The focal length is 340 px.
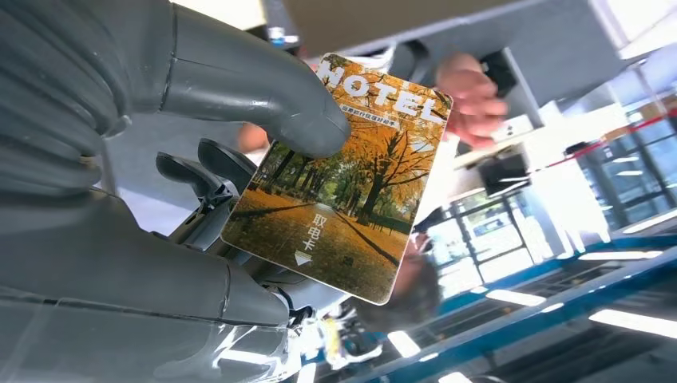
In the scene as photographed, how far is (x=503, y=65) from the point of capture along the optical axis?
2.68m

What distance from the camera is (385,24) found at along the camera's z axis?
0.26 metres

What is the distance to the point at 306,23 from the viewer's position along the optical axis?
0.26 metres
